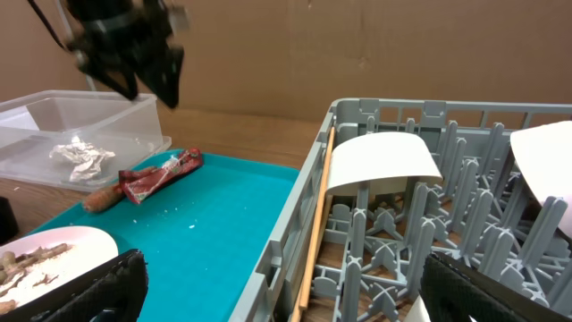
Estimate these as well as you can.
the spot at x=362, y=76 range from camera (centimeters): 56.9
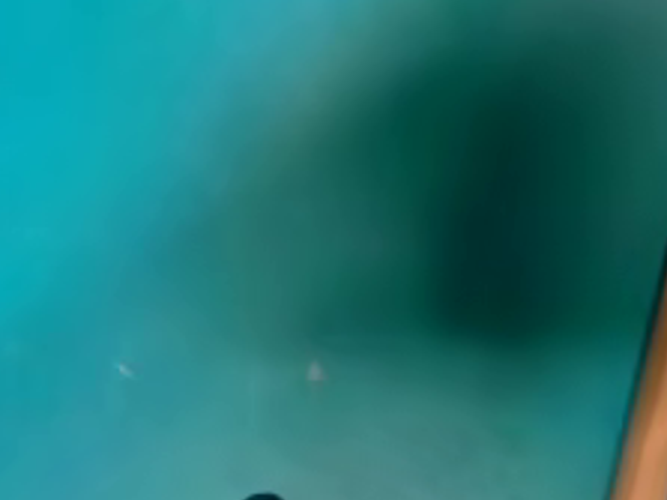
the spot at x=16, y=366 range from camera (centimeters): 14.0
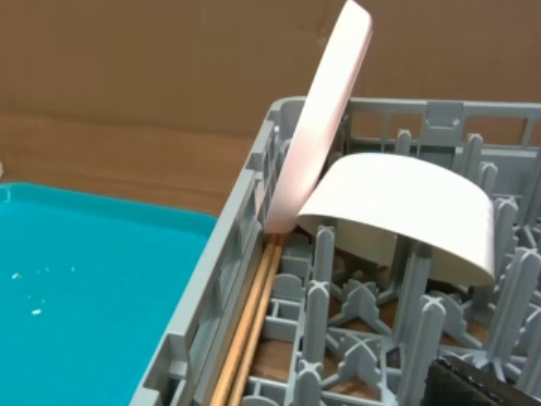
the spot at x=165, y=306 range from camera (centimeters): 35.8
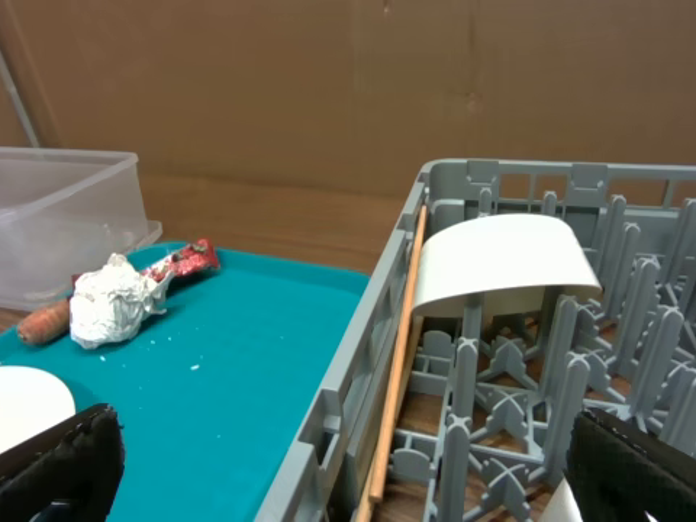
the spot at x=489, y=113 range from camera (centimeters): 55.7
